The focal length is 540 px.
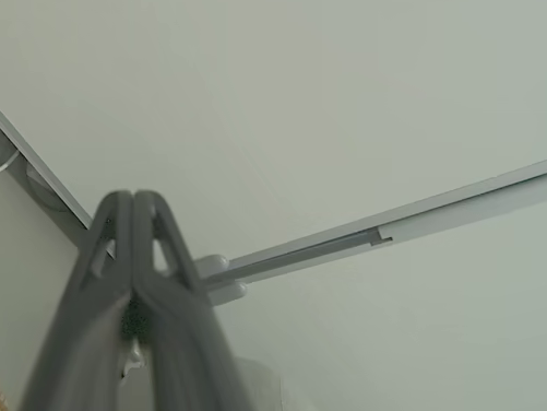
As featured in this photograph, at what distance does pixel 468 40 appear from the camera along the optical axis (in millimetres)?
722

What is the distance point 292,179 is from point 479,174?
27.2 cm

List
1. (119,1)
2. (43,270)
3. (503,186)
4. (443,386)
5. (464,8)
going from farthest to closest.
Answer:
(443,386)
(503,186)
(43,270)
(464,8)
(119,1)

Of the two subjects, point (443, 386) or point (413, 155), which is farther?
point (443, 386)

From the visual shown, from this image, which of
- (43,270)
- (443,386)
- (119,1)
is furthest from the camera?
(443,386)

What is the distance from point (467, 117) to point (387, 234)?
0.780ft

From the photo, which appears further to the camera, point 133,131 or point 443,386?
point 443,386

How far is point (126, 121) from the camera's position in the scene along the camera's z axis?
75.1 centimetres

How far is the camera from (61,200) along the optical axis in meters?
0.927

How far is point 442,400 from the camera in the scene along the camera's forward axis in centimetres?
126.3

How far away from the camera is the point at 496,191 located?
906mm

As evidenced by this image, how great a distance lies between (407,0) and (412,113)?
0.165m

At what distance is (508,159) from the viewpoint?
0.860 meters

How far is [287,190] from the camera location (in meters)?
0.868

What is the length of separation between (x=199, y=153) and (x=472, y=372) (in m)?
0.756

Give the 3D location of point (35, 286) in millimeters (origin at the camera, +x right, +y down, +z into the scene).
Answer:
(-369, 132, 793)

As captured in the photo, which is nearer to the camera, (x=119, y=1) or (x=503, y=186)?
(x=119, y=1)

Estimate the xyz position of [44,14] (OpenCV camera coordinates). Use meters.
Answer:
(-0.289, -0.245, 0.630)

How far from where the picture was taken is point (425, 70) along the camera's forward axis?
744 millimetres

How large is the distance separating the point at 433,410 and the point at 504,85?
0.797m

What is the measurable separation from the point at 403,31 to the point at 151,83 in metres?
0.328

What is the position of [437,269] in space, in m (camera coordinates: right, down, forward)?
(0.272, 0.107, 1.003)

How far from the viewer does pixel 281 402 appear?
675 mm
